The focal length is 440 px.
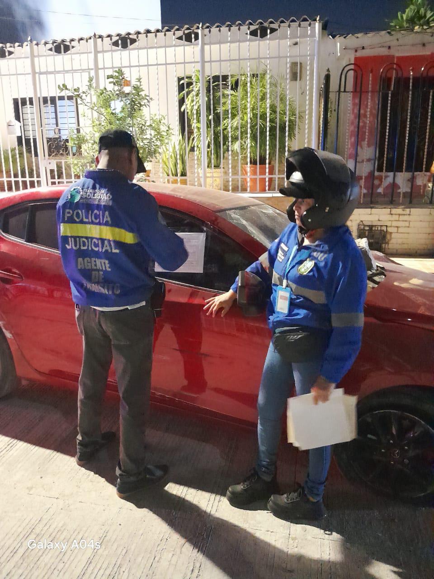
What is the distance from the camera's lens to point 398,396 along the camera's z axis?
2098mm

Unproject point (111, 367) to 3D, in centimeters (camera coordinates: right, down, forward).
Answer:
(-61, 45, 255)

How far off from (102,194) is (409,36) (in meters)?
8.43

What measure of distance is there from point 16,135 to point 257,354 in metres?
9.45

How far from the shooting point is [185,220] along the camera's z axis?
8.19 ft

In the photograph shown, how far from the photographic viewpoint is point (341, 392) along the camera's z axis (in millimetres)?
1857

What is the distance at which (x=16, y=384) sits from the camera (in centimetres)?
312

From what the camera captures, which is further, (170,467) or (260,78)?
(260,78)

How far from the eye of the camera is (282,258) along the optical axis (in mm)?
2018

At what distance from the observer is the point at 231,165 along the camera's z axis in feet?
26.5

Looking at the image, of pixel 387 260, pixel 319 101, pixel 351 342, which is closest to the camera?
pixel 351 342

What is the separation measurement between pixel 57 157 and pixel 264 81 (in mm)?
4325

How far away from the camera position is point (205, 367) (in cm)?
239

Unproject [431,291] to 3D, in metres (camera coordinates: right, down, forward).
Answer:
(1.16, 0.01, 2.37)

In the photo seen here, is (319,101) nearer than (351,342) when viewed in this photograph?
No

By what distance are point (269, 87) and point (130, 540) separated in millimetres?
7193

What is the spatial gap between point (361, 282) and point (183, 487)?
149cm

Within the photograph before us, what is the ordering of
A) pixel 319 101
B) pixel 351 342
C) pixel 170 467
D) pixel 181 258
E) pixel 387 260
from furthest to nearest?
pixel 319 101 > pixel 387 260 > pixel 170 467 > pixel 181 258 > pixel 351 342

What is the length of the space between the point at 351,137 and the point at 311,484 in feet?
25.4

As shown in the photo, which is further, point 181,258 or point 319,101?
point 319,101

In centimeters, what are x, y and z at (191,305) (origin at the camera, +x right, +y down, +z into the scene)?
(-13, 8, 235)

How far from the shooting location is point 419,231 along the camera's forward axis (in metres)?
7.36

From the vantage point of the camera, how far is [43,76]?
36.3 ft
